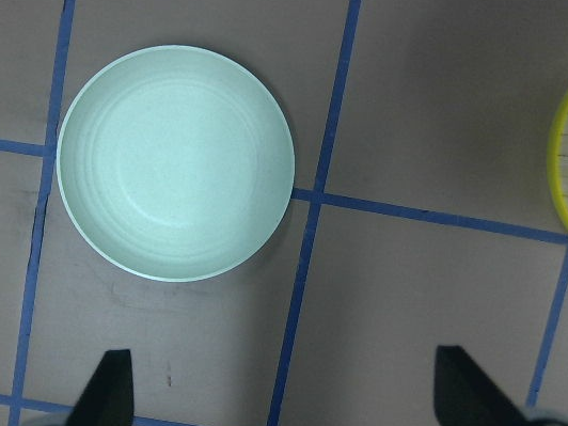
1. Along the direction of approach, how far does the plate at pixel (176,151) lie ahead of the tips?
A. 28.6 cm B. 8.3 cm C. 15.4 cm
A
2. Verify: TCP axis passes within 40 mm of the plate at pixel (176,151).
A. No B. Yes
A
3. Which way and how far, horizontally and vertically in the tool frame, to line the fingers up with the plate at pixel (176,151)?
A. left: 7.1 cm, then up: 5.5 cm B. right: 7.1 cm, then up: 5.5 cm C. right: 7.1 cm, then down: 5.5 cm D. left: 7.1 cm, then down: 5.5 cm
A
